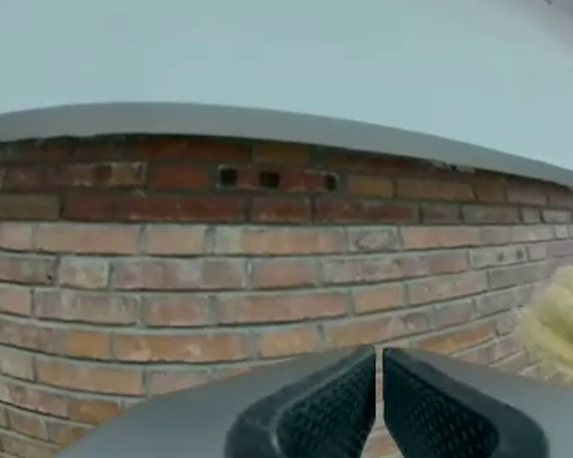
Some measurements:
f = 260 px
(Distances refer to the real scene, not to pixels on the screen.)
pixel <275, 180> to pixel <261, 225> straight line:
9 cm
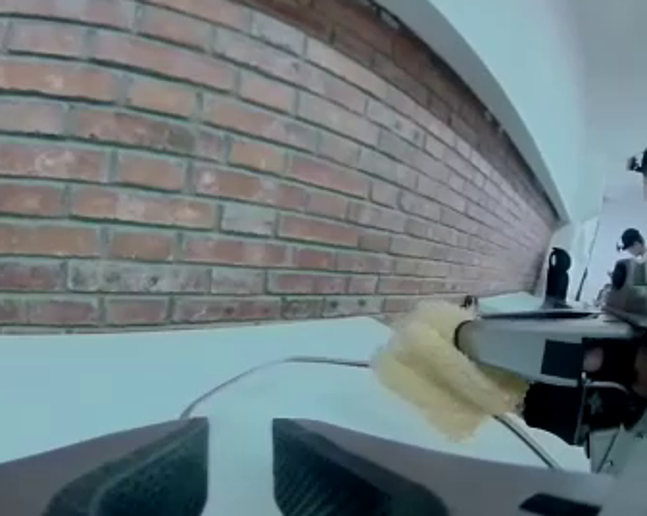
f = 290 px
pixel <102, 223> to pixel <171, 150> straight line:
15 cm
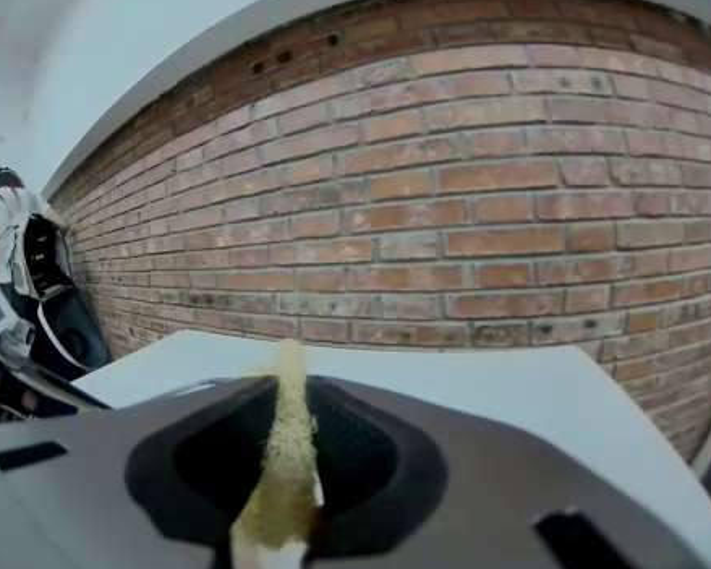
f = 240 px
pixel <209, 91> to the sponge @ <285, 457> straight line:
76 cm
